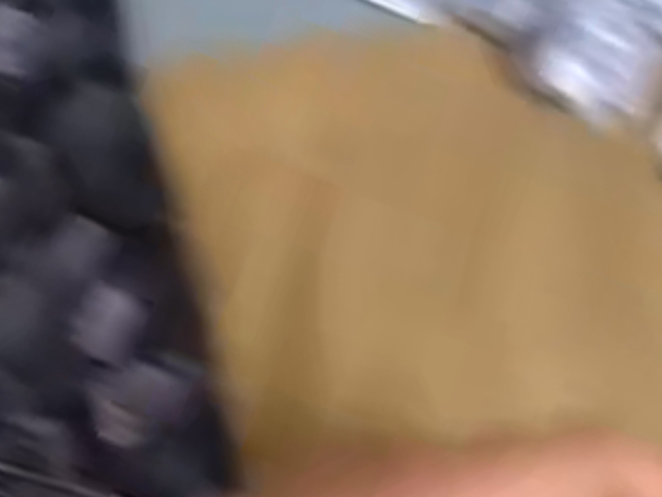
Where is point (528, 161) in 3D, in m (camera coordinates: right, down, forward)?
(0.059, -0.026, 0.403)

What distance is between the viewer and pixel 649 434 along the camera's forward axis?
372 millimetres

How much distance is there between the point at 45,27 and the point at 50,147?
5.6 cm

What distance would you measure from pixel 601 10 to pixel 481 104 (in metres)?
0.045

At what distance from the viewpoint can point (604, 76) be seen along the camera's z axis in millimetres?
402

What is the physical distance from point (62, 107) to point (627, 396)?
0.346 m

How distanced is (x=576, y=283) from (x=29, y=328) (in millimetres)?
270

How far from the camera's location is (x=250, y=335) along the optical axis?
37.6cm

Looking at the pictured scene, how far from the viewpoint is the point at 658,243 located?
39.5 centimetres

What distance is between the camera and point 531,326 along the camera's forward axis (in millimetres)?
385

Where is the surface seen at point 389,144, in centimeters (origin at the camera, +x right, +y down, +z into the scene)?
(1.8, -3.1, 40.5)

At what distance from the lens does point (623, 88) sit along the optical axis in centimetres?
40.1

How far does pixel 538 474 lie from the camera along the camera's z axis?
261 millimetres

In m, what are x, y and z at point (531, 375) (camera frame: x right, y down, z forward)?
(0.056, 0.036, 0.380)

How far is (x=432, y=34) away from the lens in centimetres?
41.4

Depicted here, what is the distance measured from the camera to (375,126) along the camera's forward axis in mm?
407

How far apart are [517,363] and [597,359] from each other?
23mm

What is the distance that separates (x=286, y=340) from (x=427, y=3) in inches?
4.56
